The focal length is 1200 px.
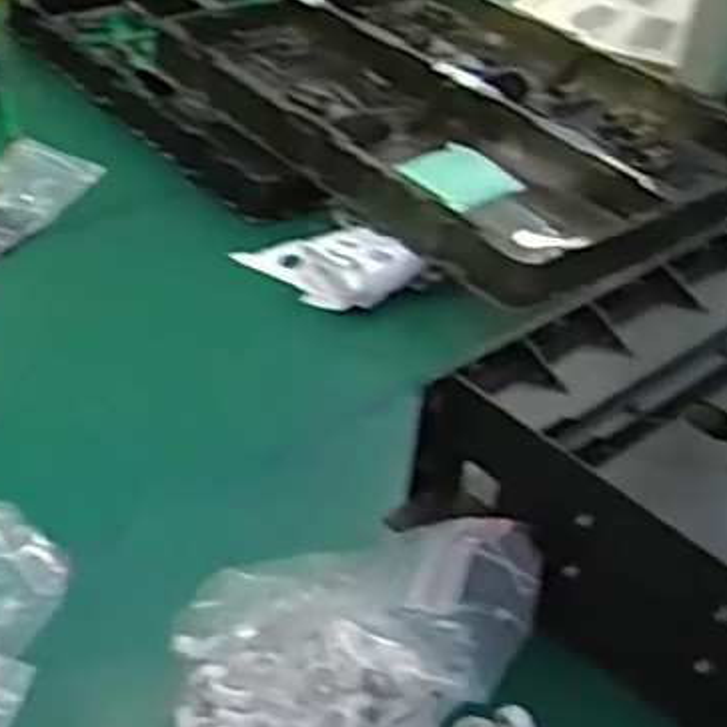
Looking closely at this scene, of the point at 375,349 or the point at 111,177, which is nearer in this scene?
the point at 375,349

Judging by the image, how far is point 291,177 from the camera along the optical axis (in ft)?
3.200

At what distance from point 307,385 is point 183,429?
0.291ft

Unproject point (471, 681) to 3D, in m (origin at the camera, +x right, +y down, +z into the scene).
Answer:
(0.045, 0.135, 0.517)

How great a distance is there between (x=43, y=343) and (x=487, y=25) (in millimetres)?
591

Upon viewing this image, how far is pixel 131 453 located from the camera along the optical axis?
76.9cm

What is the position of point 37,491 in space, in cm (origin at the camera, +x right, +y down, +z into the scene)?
(-20.3, 8.0, 73.9)

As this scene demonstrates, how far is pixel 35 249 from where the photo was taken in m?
0.918

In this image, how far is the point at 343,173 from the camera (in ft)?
3.075

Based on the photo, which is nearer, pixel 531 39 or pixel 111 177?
pixel 111 177

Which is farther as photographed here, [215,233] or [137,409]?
[215,233]

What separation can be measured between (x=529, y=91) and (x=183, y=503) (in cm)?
56.4

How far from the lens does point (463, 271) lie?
86.3 centimetres

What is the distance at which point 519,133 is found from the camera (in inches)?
40.18

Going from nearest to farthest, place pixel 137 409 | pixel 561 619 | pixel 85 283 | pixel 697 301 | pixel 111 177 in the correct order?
pixel 561 619 → pixel 697 301 → pixel 137 409 → pixel 85 283 → pixel 111 177

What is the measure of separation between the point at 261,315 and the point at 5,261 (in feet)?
0.670

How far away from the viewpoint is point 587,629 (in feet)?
1.918

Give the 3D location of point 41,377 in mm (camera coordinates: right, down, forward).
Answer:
(-225, 10, 828)

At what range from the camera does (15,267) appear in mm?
897

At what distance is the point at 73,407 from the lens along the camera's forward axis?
0.809 metres

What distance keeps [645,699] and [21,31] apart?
96.7cm

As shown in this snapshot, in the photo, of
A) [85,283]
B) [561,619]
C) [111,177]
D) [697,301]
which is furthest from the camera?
[111,177]

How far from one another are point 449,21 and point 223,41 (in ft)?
0.760
